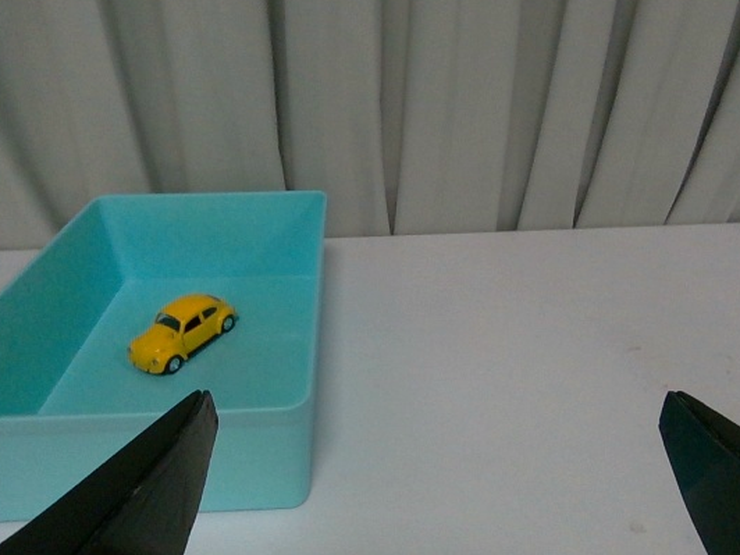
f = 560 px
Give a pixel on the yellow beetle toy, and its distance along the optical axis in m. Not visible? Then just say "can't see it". x=181, y=331, 0.456 metres
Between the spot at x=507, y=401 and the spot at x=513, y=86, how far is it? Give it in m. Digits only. 0.329
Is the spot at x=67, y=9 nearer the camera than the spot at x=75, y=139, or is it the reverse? spot at x=67, y=9
